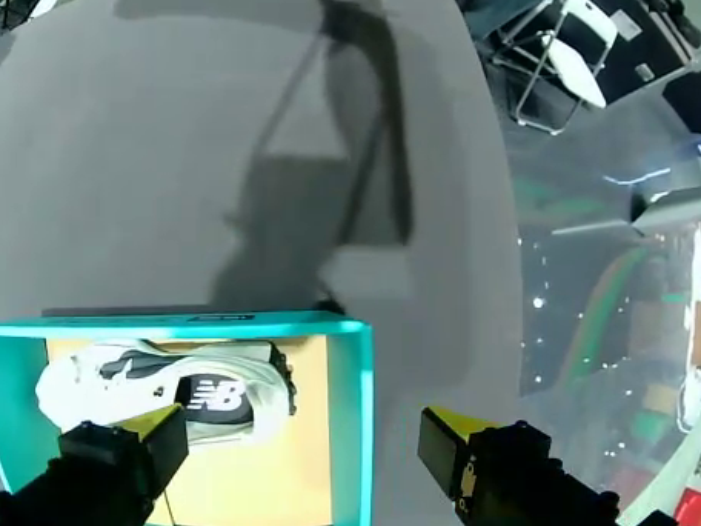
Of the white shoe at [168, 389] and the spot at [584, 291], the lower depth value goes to the white shoe at [168, 389].
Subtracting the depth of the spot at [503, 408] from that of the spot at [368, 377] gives -0.186 metres.
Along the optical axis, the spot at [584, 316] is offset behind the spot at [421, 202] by 1.067 metres.
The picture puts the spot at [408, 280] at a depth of 0.381 metres.
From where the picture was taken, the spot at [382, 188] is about 0.384 metres away.
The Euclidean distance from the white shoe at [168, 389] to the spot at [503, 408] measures 0.430 metres.
